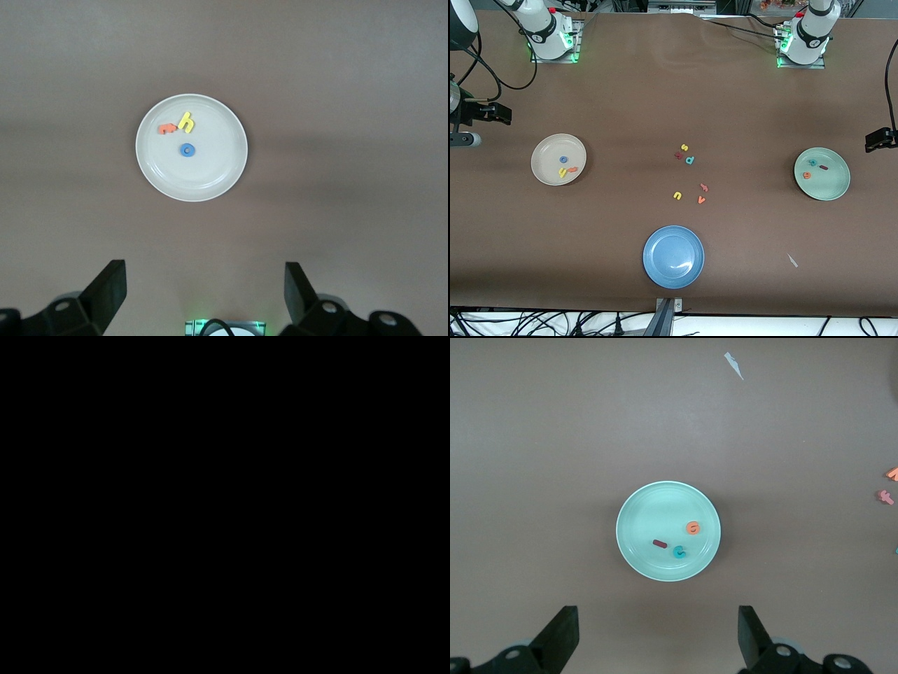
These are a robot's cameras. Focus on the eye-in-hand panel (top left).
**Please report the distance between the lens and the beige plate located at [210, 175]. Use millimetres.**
523mm.

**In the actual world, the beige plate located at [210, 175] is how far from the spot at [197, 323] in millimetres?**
389mm.

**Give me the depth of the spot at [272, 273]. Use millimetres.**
610mm.

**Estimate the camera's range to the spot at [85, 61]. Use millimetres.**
452mm.

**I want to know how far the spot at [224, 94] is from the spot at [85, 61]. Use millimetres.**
240mm.

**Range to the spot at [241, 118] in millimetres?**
491mm.

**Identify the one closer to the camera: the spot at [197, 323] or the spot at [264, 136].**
The spot at [264, 136].

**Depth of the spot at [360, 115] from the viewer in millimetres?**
496mm.

